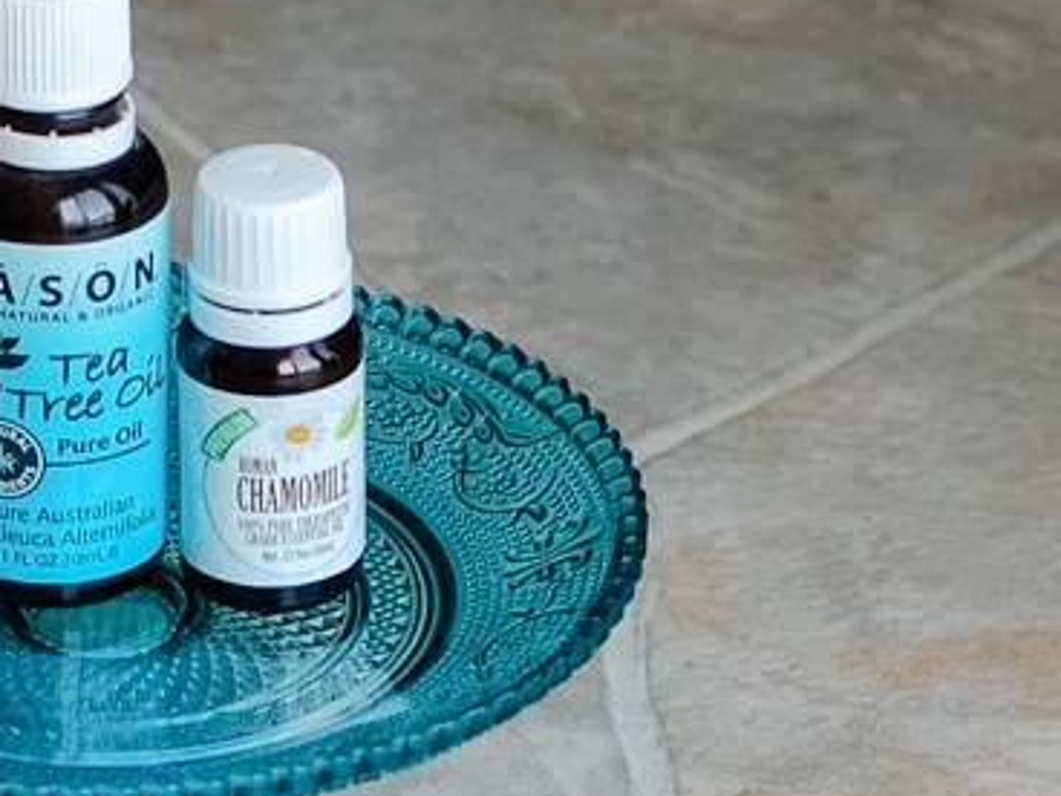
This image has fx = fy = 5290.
What does the white bottle cap located at (269, 249) measure across?
2.1cm.
Need depth of the teal glass cake stand located at (116, 745) from the camera.
71.8cm.
